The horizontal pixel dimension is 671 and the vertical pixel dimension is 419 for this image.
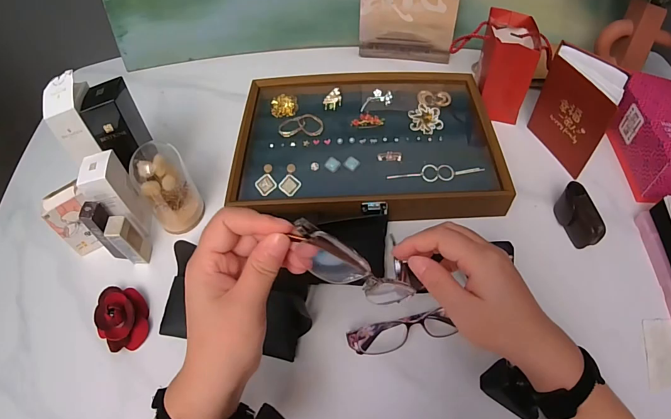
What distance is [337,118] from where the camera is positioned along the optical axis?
55.9cm

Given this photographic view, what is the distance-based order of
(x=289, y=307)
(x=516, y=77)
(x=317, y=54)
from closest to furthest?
(x=289, y=307) → (x=516, y=77) → (x=317, y=54)

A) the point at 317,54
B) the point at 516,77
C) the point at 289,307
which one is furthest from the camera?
the point at 317,54

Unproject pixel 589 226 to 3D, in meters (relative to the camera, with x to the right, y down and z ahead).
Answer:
(0.315, 0.020, 0.409)

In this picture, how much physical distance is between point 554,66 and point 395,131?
252 millimetres

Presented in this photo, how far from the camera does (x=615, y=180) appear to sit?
49.4 cm

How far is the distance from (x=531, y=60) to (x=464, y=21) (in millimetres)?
248

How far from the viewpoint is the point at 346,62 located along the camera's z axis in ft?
2.082

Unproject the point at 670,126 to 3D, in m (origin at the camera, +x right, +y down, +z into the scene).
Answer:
(0.504, -0.133, 0.414)

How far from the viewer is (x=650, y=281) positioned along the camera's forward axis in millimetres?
396

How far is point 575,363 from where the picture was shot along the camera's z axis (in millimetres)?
233

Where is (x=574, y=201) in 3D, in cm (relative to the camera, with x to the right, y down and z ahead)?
(30.1, -1.1, 42.5)

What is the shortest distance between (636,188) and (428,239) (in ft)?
1.458

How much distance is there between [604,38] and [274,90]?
1.914ft

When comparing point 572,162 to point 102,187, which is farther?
point 572,162

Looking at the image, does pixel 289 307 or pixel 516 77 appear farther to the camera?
pixel 516 77

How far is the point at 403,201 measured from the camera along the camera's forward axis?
0.450 m

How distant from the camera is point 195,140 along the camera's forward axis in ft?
1.852

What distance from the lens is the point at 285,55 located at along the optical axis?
0.687 meters

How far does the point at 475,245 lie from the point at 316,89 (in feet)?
1.329

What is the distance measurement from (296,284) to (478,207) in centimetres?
23.8

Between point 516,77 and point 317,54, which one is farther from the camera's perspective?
point 317,54

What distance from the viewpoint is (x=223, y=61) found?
68.4 centimetres
